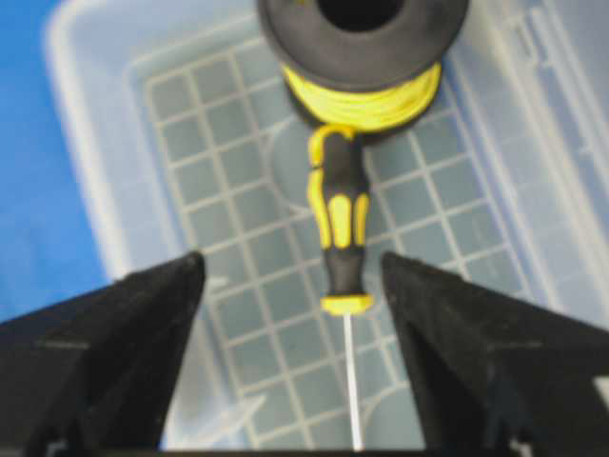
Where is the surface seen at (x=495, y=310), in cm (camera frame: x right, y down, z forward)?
(3.3, 1.3, 10.5)

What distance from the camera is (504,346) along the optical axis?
0.090 meters

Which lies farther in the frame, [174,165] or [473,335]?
[174,165]

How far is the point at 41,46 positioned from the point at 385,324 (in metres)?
0.247

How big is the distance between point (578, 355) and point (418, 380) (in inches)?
1.79

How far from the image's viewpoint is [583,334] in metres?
0.093

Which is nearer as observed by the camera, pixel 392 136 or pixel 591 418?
pixel 591 418

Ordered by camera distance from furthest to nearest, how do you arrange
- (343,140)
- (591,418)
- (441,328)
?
(343,140) > (441,328) > (591,418)

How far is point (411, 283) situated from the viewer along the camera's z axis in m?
0.128

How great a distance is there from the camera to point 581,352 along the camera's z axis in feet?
0.284

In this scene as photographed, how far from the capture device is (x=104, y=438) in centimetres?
11.6

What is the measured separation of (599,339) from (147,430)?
8.1 cm

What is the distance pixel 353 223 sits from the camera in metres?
0.294

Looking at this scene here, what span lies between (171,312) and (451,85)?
0.223 metres

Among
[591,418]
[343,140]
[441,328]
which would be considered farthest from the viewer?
[343,140]

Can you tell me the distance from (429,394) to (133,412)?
5.8 cm

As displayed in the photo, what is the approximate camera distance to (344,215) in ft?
0.963

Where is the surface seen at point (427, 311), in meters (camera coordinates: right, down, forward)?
(0.024, 0.014, 0.117)

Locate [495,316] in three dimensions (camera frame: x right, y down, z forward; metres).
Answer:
(0.032, 0.013, 0.103)

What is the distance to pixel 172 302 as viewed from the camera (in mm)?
127

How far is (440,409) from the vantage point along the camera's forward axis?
0.119m

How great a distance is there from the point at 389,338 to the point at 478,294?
0.646 ft

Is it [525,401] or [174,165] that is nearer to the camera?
[525,401]
